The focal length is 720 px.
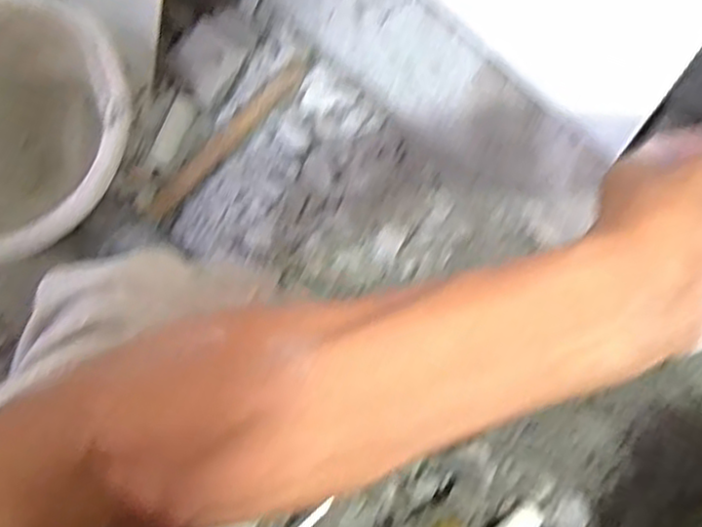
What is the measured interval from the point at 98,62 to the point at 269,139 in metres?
0.213

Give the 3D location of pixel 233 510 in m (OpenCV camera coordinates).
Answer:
(-0.046, 0.094, 0.291)

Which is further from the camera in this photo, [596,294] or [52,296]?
[52,296]

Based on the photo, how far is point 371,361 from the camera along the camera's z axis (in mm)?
284

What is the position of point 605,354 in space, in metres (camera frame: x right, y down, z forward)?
(0.099, 0.034, 0.299)

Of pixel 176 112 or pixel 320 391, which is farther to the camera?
pixel 176 112

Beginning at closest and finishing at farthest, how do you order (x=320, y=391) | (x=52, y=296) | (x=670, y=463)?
(x=320, y=391)
(x=52, y=296)
(x=670, y=463)

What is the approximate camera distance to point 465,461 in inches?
26.02

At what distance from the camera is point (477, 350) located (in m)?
0.292

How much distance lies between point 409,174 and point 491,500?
31.6 cm

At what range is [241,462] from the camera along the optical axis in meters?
0.283

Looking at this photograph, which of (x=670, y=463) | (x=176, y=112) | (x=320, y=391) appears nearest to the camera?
(x=320, y=391)

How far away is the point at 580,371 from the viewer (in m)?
0.299

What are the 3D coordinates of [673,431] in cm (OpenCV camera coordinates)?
(30.0, 15.3, 72.7)

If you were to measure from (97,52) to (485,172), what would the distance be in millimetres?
376

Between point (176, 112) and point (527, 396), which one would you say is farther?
point (176, 112)

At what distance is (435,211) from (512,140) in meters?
0.176

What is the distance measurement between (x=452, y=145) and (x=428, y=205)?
0.080 m

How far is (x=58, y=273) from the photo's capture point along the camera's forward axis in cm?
41.7

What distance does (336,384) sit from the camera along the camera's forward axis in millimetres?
283

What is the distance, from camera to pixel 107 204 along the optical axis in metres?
0.770

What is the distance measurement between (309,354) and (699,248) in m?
0.159

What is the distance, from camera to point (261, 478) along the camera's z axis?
287mm
